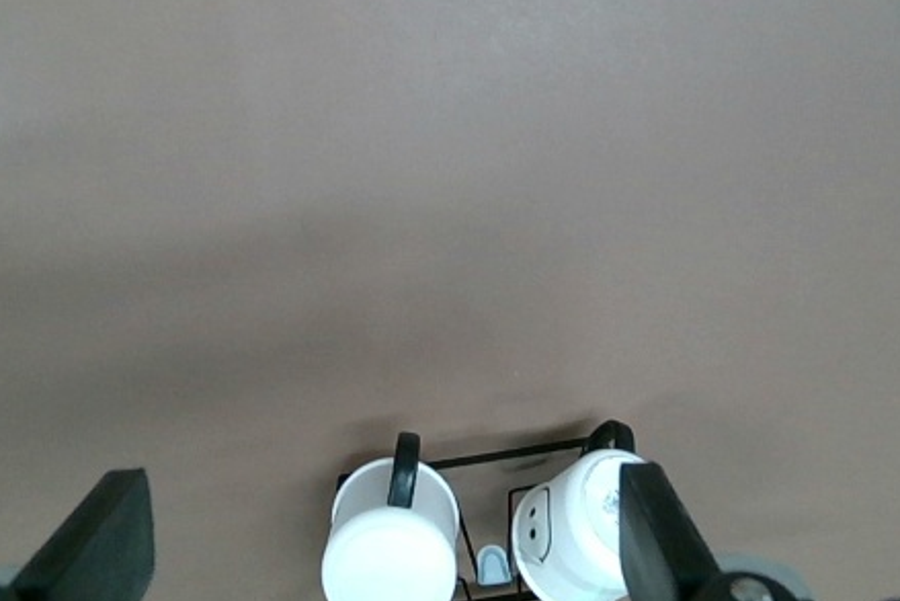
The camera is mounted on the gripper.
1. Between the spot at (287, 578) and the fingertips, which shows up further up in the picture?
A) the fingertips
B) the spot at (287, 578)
A
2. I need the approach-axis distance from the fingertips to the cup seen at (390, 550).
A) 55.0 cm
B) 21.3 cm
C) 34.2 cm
C
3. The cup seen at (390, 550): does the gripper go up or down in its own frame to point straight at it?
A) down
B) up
A
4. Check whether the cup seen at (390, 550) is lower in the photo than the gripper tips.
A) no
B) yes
B
